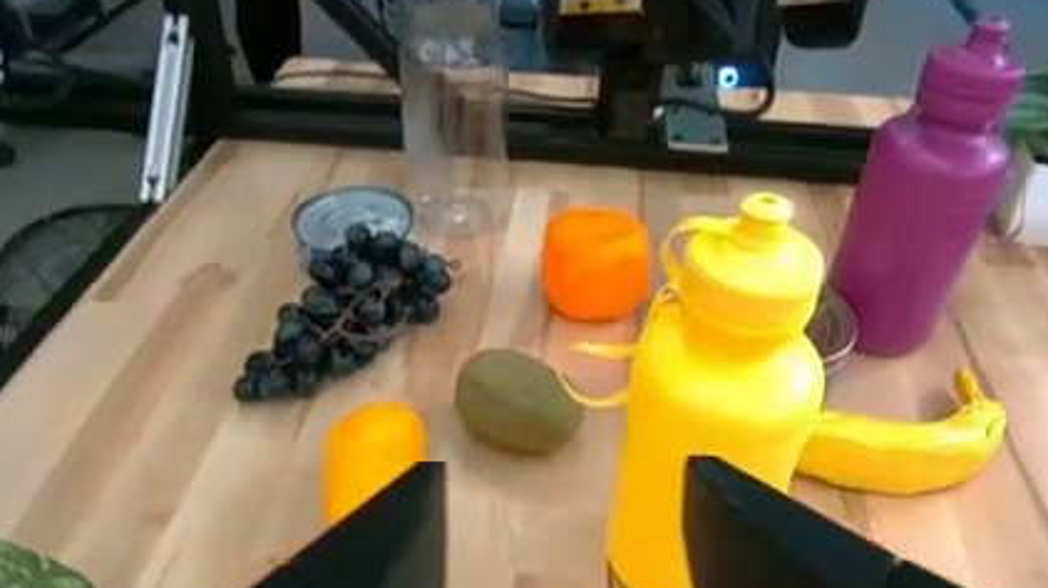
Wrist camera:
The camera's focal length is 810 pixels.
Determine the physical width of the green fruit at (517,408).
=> 49 mm
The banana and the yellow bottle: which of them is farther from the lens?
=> the banana
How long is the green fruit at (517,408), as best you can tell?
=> 69 mm
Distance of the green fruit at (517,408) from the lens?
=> 420 mm
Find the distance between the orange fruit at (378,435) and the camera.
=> 388 mm
